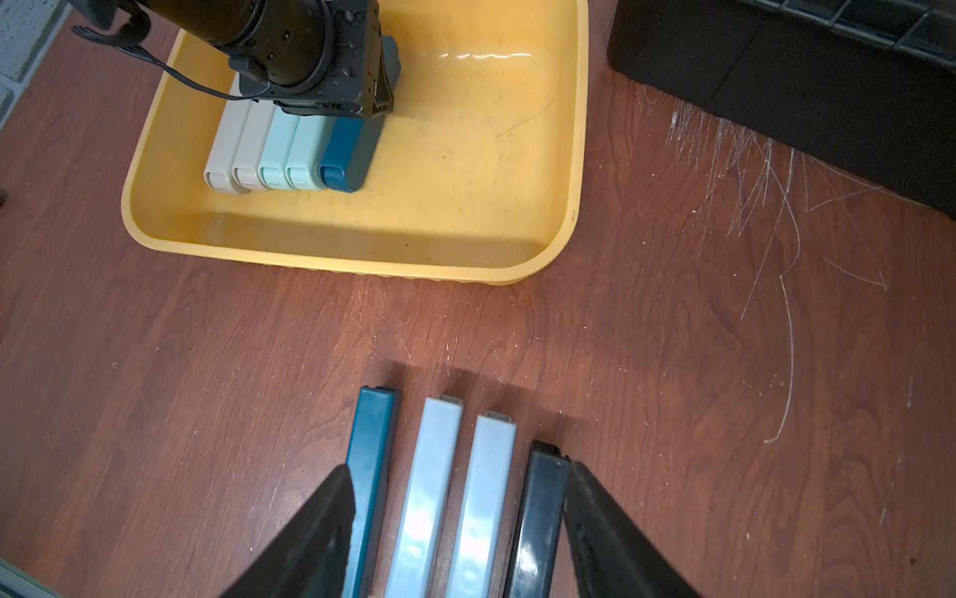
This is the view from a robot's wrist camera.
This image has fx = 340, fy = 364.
the storage box at 357,242 forward separation from fingertips along the gripper's pointing direction ... 9 inches.
the storage box at 357,242 lateral position vs fingertips ... Left by 4 inches.
